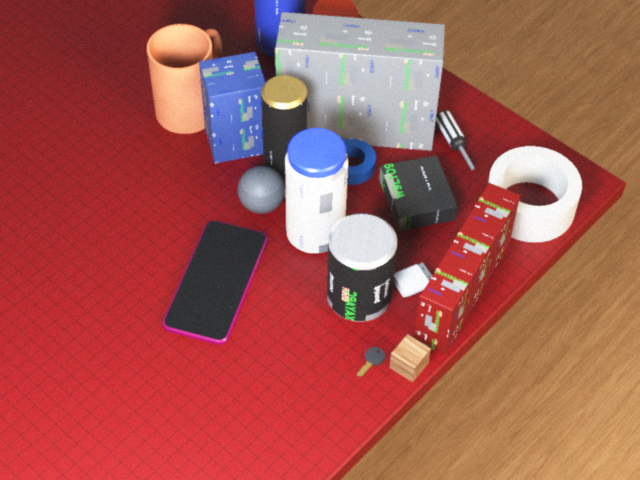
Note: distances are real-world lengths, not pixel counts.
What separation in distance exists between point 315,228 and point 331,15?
296 millimetres

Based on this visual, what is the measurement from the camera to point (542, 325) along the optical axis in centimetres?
252.9

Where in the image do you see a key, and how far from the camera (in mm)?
(372, 359), 1376 mm

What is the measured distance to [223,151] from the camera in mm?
1532

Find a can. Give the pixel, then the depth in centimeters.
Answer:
(361, 267), 132.3 centimeters

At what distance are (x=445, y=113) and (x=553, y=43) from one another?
1.531 meters

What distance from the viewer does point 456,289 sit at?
4.354ft

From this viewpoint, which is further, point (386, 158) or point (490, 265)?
point (386, 158)

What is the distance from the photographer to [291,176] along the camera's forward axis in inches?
53.85

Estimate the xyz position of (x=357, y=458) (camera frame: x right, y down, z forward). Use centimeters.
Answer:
(4.0, 23.1, 132.6)

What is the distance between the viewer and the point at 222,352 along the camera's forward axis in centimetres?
138.2

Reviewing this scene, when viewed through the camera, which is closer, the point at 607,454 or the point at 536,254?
the point at 536,254

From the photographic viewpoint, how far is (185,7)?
171.3 cm

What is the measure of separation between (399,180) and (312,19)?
0.710 feet

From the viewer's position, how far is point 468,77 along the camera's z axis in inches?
115.92

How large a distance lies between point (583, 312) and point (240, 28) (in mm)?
1158

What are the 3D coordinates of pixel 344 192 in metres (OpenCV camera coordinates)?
(0.027, -0.053, 1.401)

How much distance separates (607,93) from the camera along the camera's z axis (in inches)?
114.93

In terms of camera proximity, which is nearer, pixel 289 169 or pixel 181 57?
pixel 289 169
